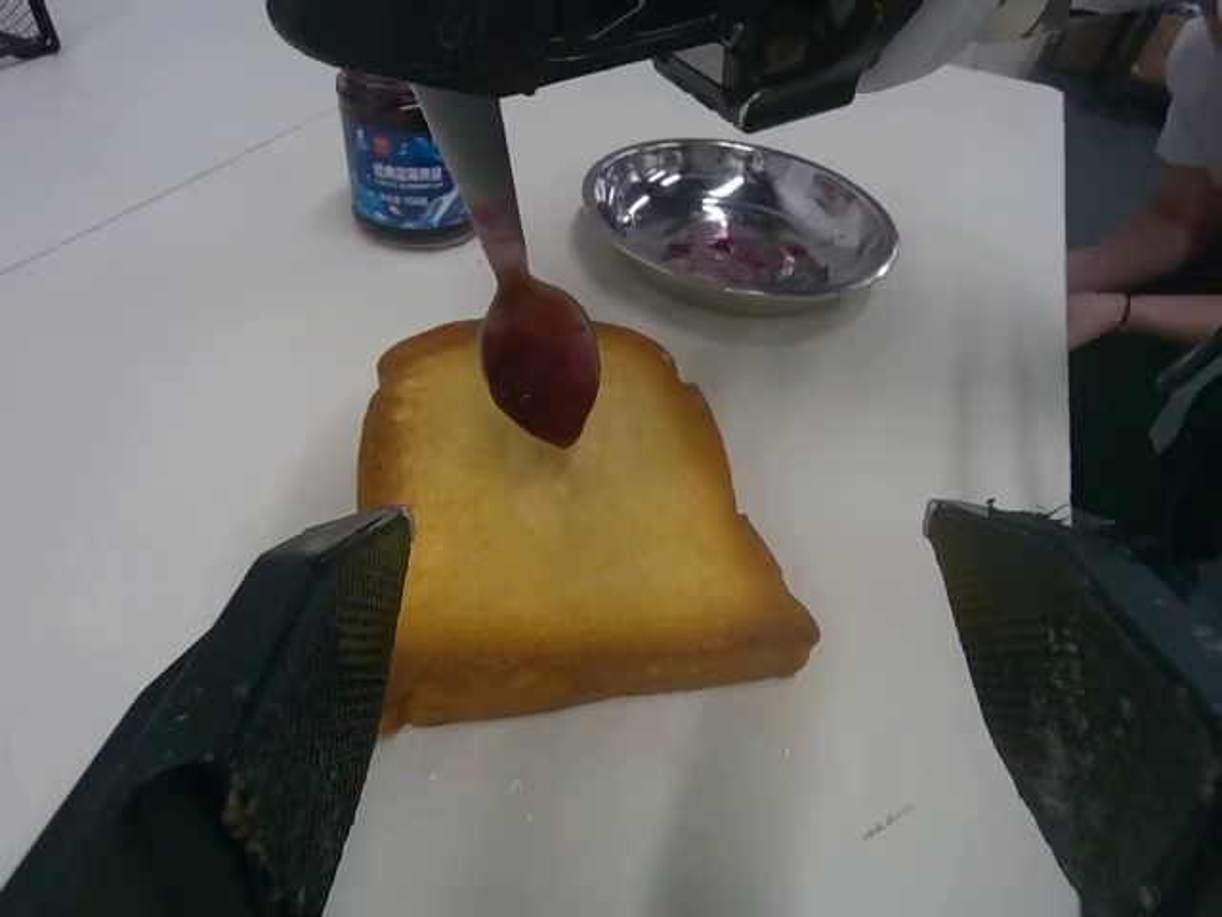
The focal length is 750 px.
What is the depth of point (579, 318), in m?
0.172
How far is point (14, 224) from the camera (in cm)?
30.1
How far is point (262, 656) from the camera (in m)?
0.063
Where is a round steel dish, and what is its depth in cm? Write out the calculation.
Position in the image: (745, 228)
Opposite edges: (582, 196), (895, 259)
Size in pixels = √((895 - 582)² + (259 - 196)²) = 319 px
Actual size ≈ 13.4 cm
Depth = focal length · actual size / size in pixels = 750 · 13.4 / 319 = 31.5 cm
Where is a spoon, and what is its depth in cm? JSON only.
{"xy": [537, 335], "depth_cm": 16.6}
